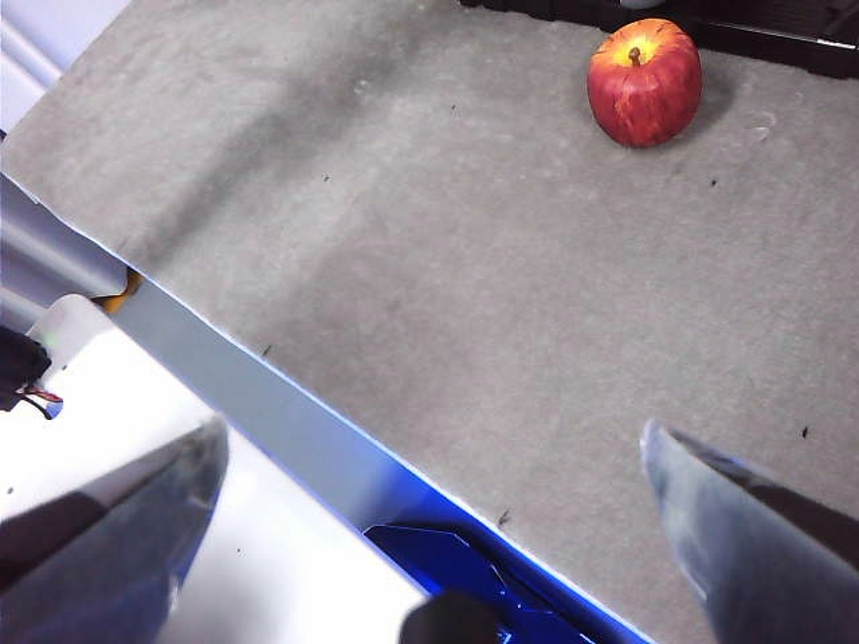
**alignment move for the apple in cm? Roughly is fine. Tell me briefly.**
It needs 12 cm to the right and 7 cm up.

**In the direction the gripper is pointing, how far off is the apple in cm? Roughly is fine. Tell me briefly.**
28 cm ahead.

